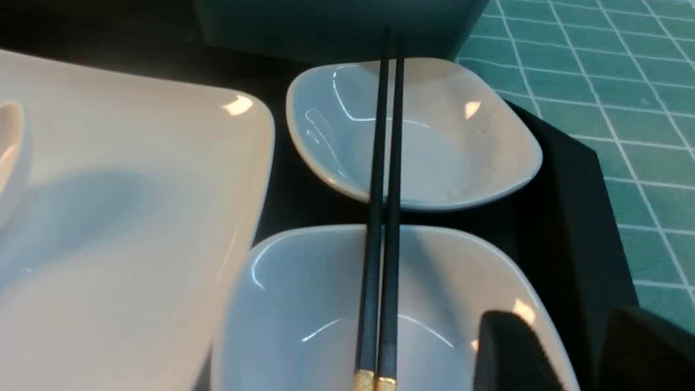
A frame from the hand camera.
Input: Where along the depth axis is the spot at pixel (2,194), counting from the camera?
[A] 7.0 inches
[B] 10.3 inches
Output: B
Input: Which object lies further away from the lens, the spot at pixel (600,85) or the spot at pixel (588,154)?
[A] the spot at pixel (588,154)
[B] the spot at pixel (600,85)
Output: B
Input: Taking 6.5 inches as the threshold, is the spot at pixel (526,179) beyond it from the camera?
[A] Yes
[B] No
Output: A
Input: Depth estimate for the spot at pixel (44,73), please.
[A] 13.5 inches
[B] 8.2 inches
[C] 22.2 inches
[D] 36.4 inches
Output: A
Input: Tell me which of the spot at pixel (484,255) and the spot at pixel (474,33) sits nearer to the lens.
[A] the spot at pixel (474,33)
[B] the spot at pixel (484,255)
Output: B
